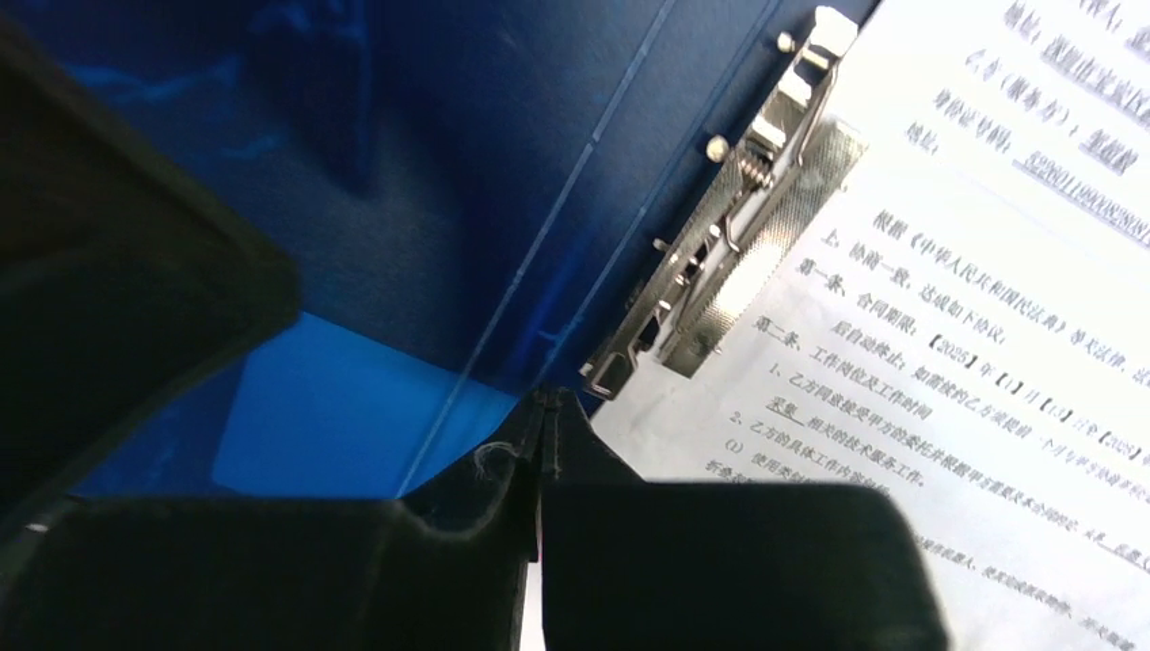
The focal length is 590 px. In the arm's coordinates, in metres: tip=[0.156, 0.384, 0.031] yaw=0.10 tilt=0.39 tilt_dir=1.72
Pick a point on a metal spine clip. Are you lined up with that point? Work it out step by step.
Metal spine clip: at (753, 213)
Going straight down, the gripper lands at: (547, 380)
Error right in the picture ≈ 0.049 m
Error up in the picture ≈ 0.046 m
Picture right, in the arm's axes = (cos(yaw), sin(yaw)) = (cos(0.10), sin(0.10)) = (0.995, 0.100)
Picture up, in the arm's axes = (-sin(yaw), cos(yaw)) = (-0.100, 0.995)
Move = error right × picture right + error up × picture up = 0.049 × (0.995, 0.100) + 0.046 × (-0.100, 0.995) = (0.044, 0.051) m
Target = tip + move = (0.156, 0.384) + (0.044, 0.051) = (0.200, 0.435) m
Distance to move = √(0.044² + 0.051²) = 0.067 m
Lined up (within 0.02 m)? 0.067 ≥ 0.02, so no
